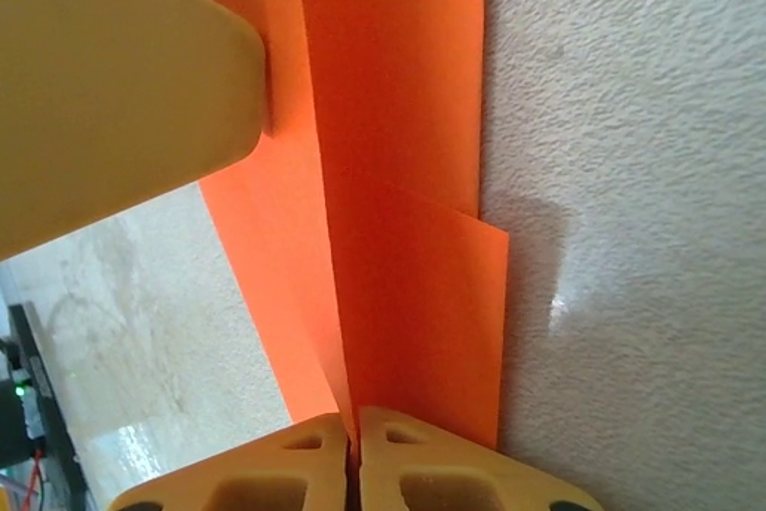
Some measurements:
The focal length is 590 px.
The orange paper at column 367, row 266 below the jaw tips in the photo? no
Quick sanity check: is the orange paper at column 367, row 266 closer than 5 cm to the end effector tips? yes
